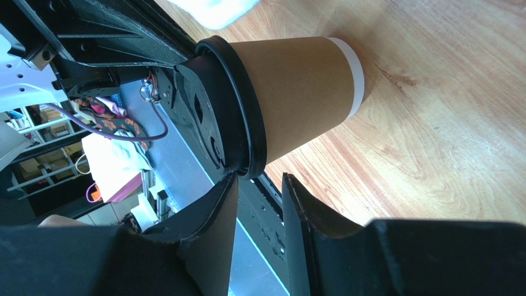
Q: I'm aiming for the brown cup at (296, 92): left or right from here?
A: right
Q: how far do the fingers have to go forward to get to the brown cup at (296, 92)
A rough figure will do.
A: 3 cm
